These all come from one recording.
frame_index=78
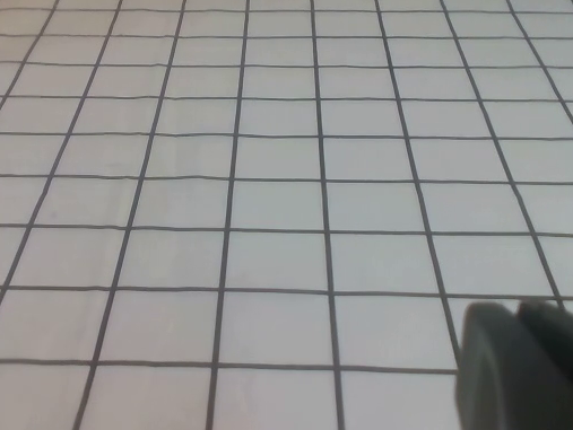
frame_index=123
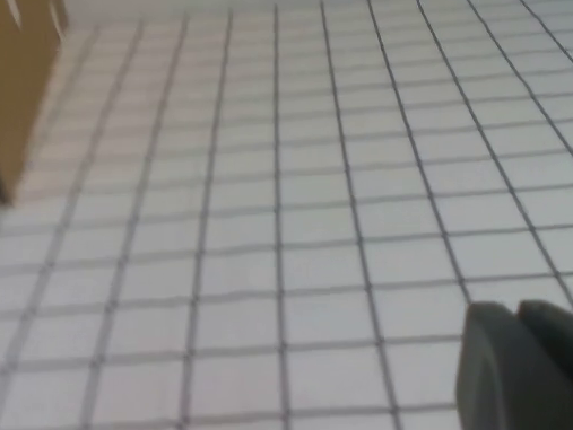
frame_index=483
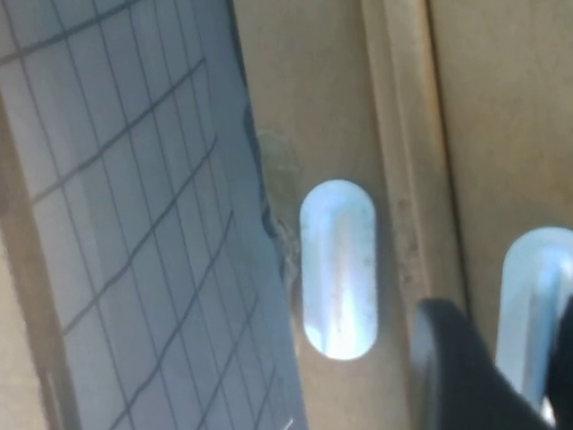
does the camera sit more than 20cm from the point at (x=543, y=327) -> No
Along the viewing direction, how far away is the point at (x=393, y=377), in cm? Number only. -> 15
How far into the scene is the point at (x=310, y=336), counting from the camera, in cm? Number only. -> 15
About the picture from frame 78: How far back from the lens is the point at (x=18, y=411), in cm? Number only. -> 25
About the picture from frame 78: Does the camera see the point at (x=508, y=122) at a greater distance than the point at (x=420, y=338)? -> Yes
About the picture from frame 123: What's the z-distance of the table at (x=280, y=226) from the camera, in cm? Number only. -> 42
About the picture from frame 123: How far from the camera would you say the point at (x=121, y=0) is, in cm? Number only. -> 73
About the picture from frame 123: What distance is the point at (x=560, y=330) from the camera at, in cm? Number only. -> 10
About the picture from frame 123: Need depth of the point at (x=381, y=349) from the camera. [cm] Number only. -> 33
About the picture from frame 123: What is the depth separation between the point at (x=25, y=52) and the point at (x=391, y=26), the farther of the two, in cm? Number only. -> 10
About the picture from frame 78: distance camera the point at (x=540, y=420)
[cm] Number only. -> 8
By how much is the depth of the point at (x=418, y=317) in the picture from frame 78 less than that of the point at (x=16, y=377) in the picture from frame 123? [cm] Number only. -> 5
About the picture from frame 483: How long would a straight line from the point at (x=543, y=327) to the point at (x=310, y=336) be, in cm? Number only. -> 5
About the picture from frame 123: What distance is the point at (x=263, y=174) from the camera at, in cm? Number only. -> 47
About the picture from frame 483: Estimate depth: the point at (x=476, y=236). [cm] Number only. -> 13
